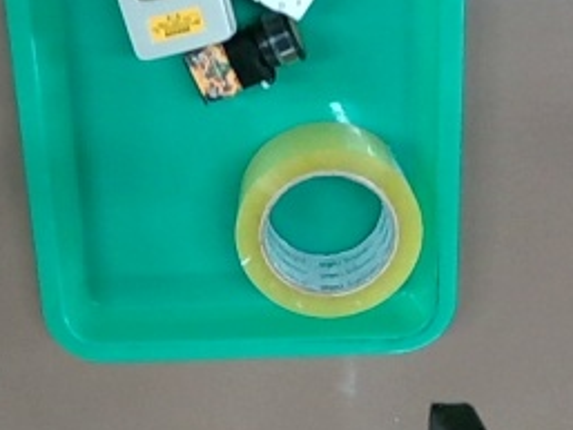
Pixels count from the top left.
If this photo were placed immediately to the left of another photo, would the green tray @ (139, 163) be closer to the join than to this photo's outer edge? no
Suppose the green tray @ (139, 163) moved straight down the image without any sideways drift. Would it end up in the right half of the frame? no
